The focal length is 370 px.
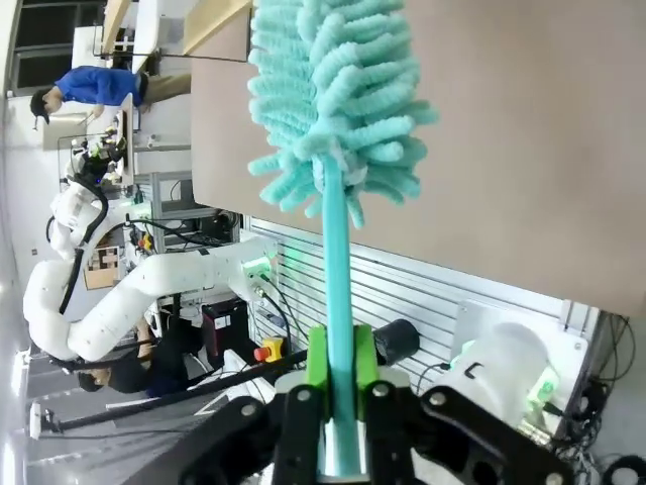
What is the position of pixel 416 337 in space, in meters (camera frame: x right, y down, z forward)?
(0.182, 0.173, 0.680)

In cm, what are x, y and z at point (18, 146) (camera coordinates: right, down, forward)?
(-476.3, -162.0, 407.6)

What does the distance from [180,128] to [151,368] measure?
244.6 centimetres

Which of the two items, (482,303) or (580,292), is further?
(482,303)

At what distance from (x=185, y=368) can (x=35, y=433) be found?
8.261ft

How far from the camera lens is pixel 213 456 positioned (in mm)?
84

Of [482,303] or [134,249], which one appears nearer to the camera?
[482,303]

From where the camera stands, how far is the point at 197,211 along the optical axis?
2.39 meters

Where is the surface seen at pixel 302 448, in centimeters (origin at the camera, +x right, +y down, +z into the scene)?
(-0.5, 5.1, 8.3)

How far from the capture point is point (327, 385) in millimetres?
119

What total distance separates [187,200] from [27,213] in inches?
157.17

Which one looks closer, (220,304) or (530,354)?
(530,354)

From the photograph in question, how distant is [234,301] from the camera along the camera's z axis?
2.56m

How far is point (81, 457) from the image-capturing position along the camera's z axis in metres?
2.35

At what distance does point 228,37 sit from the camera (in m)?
0.83

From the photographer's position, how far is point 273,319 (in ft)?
3.60

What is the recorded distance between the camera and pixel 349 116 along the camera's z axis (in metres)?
0.14

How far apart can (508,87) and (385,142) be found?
1.009 ft

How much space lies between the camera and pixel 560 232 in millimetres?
330

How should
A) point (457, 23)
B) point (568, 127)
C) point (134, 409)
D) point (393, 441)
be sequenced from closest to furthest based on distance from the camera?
point (393, 441), point (568, 127), point (457, 23), point (134, 409)

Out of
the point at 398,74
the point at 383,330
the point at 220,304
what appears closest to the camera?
the point at 398,74

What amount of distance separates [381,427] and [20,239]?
659.6 centimetres

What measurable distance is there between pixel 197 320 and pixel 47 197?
423.1 cm
